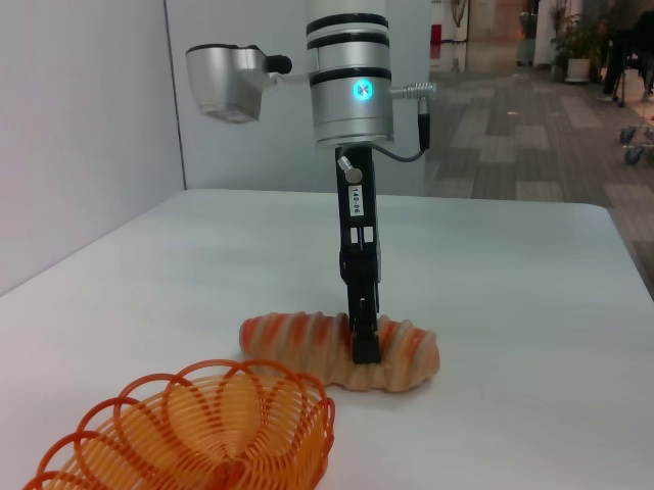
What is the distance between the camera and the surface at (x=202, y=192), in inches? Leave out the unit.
35.8

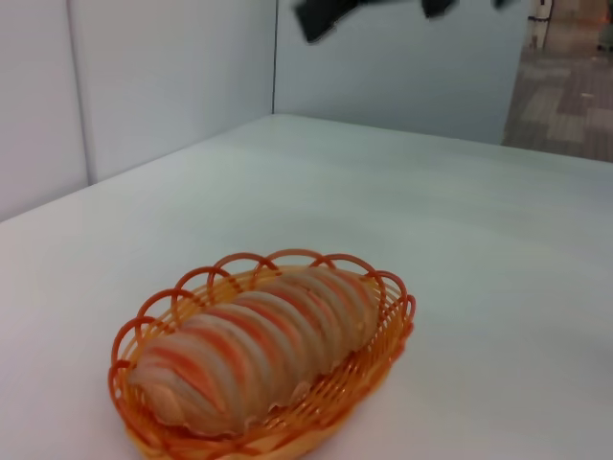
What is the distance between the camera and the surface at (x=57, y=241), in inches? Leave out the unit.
18.3

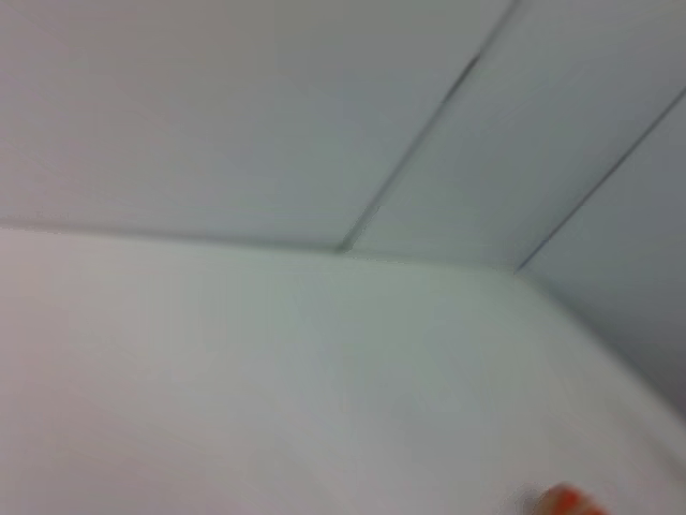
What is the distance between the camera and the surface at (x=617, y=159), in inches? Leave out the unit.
34.5

